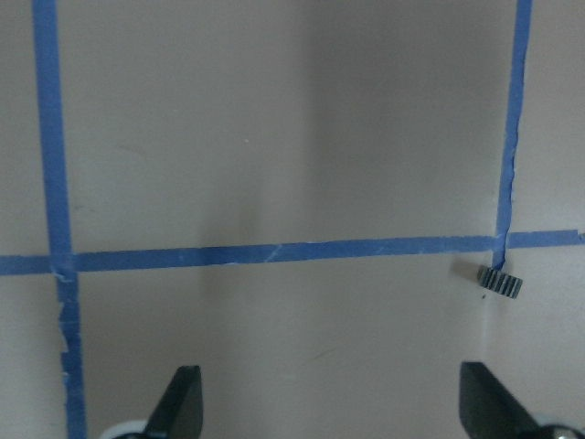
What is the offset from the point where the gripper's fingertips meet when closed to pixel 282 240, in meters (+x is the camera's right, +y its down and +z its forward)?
(-0.019, -0.047, 0.069)

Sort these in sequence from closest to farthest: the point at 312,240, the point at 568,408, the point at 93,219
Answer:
1. the point at 93,219
2. the point at 312,240
3. the point at 568,408

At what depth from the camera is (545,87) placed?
0.809ft

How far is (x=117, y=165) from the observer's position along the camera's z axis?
0.675ft

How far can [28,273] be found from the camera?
20.6 centimetres

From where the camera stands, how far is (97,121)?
7.90 inches

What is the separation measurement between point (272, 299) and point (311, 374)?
5.2cm

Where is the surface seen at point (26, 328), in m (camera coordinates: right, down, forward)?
(-0.133, 0.053, 0.210)

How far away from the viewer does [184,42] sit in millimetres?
203

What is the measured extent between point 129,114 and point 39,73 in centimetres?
4.2

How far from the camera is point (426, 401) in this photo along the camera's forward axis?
26.5 centimetres

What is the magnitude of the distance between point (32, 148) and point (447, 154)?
8.40 inches

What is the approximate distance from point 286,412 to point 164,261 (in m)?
0.113

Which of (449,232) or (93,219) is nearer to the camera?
(93,219)

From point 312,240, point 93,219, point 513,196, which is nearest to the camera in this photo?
point 93,219

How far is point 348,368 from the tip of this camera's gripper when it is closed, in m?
0.097

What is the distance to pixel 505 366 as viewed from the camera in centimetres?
27.4

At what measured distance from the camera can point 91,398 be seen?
0.730 feet

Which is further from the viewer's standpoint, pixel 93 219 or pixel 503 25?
pixel 503 25

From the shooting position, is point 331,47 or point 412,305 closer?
point 331,47

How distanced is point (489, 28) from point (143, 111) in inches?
7.50

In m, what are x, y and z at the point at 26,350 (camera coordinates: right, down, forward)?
(-0.134, 0.065, 0.212)

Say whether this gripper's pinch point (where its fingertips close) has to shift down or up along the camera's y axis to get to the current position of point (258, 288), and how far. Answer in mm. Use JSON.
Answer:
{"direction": "up", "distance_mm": 21}

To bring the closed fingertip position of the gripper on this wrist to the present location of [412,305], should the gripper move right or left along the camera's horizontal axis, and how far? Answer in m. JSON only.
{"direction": "right", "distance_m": 0.058}

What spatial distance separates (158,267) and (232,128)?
0.081m

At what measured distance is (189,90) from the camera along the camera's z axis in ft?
0.679

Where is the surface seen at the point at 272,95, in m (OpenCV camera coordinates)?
(-0.011, -0.064, 0.215)
